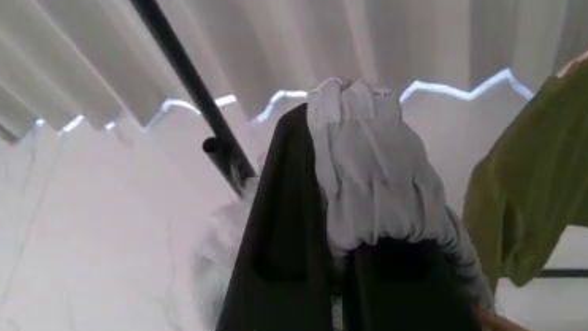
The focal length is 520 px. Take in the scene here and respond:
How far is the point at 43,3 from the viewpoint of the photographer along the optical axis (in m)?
1.258

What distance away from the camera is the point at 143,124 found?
5.549 ft

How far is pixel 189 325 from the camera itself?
133.8 cm

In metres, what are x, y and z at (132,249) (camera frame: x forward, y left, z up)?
(1.485, 0.473, -0.244)

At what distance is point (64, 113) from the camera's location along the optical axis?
1719 millimetres

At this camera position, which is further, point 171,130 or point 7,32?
point 171,130

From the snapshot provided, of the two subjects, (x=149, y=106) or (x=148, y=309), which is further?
(x=149, y=106)

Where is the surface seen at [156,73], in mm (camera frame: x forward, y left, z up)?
(1546, 427, 284)

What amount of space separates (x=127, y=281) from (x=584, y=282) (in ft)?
3.759

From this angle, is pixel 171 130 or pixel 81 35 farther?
pixel 171 130

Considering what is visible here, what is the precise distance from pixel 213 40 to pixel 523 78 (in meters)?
0.856

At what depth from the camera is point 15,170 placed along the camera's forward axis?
5.689 ft

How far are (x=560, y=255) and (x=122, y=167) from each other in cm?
125.9

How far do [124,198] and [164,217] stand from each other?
165 millimetres

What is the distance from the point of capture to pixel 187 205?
1516 millimetres

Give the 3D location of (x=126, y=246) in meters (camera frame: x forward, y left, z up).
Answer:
(1.493, 0.494, -0.236)

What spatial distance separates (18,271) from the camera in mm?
1526

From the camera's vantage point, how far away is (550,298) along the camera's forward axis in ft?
3.832

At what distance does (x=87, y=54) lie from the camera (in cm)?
141.5

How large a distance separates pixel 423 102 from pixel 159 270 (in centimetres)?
89.9

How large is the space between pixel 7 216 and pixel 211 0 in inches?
39.87
